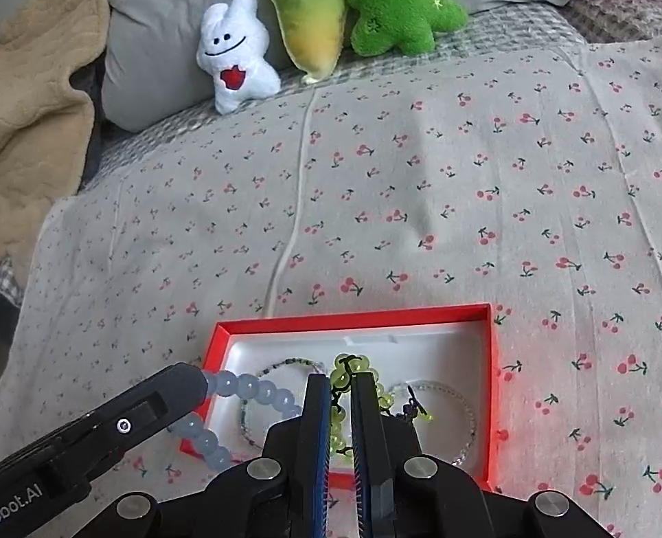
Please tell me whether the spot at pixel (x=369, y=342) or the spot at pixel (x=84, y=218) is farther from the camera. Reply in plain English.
Between the spot at pixel (x=369, y=342) and the spot at pixel (x=84, y=218), the one lying at greater depth is the spot at pixel (x=84, y=218).
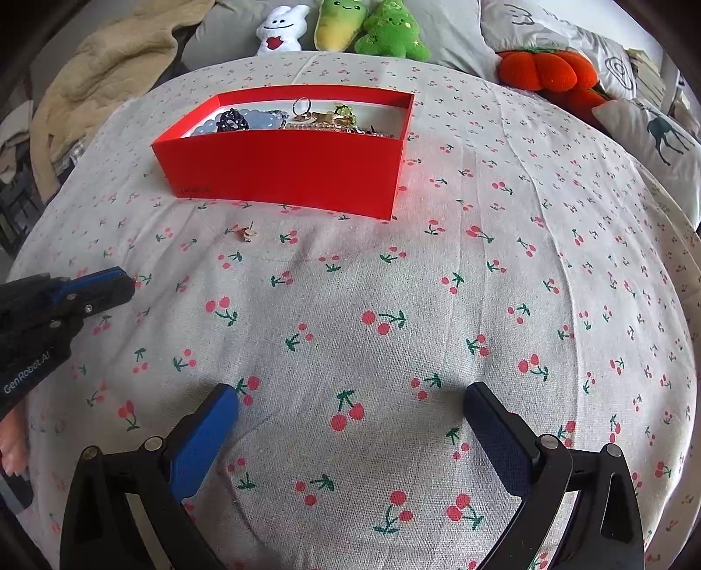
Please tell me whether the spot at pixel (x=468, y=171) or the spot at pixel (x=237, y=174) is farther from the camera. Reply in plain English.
Between the spot at pixel (x=468, y=171) and the spot at pixel (x=237, y=174), the one lying at greater depth is the spot at pixel (x=468, y=171).
